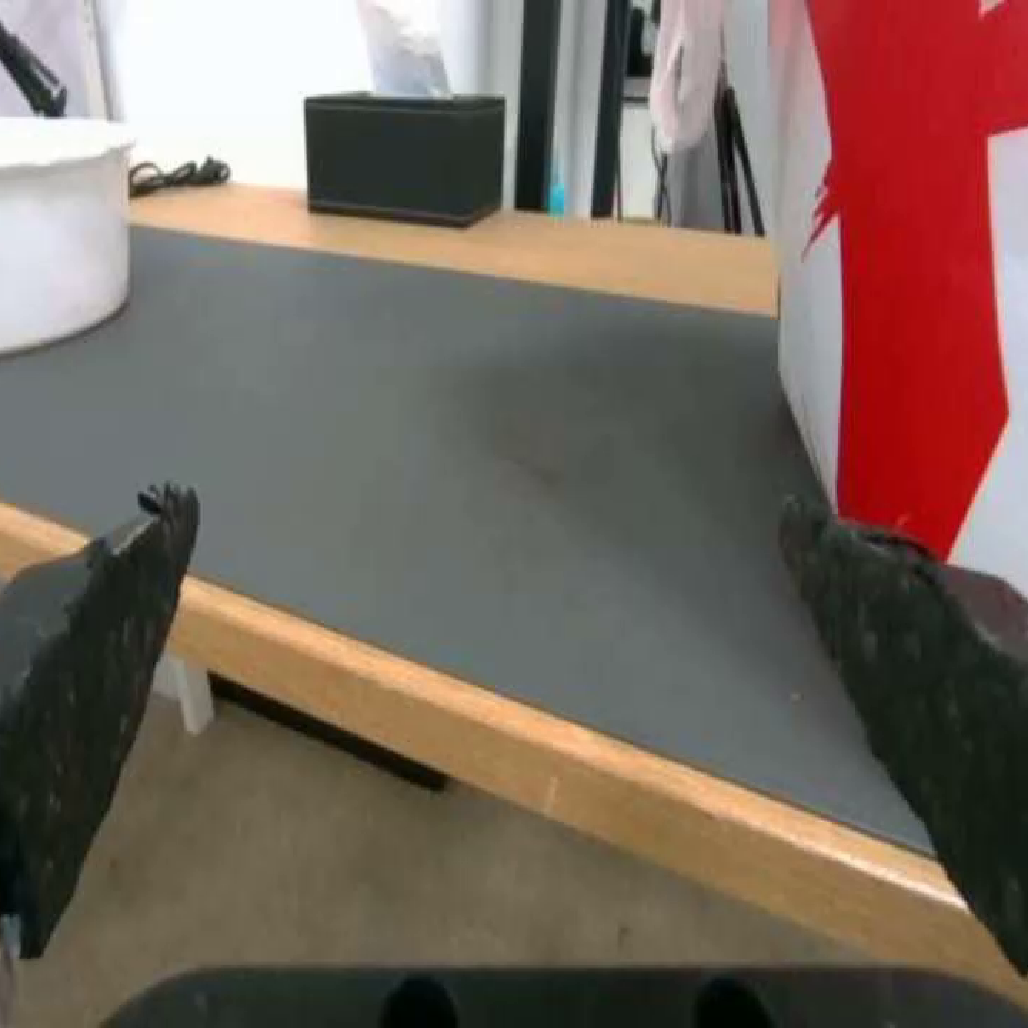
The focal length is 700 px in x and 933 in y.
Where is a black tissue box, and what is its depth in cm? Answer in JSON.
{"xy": [410, 159], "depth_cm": 75.6}
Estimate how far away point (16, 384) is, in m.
0.424
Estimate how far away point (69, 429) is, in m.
0.379
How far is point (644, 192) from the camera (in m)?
1.862
